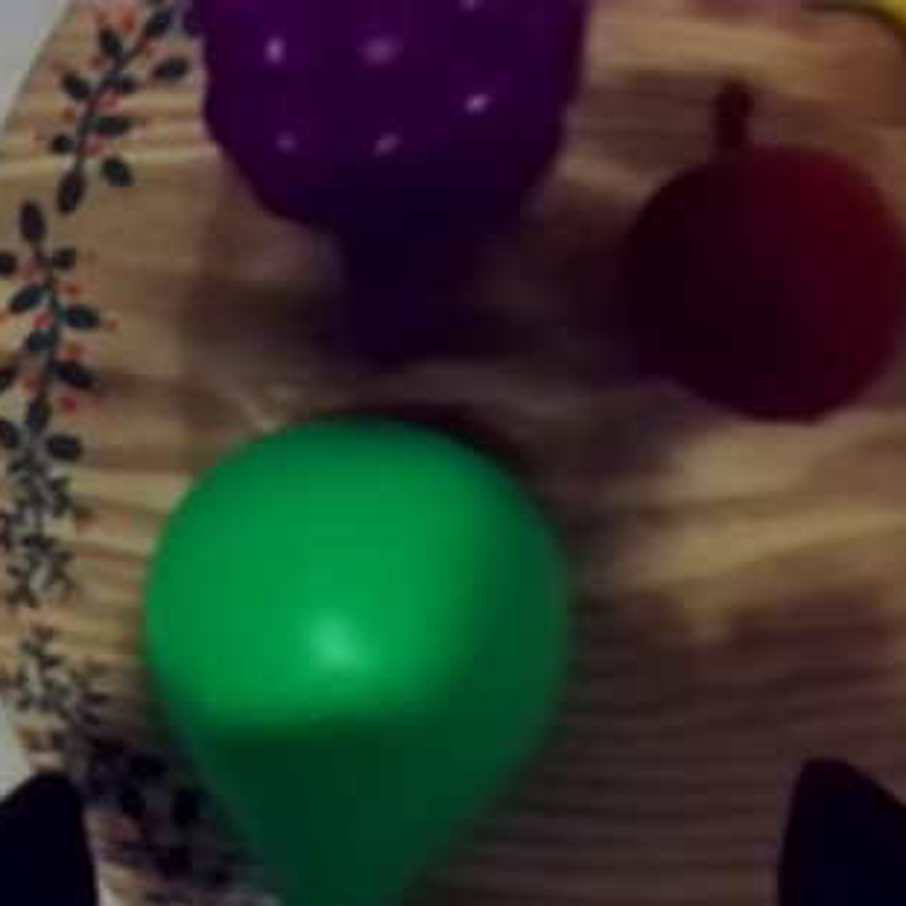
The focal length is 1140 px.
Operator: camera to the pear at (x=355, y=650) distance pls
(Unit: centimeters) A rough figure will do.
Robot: approx. 14 cm
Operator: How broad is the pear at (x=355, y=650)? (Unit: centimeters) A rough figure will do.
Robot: approx. 6 cm
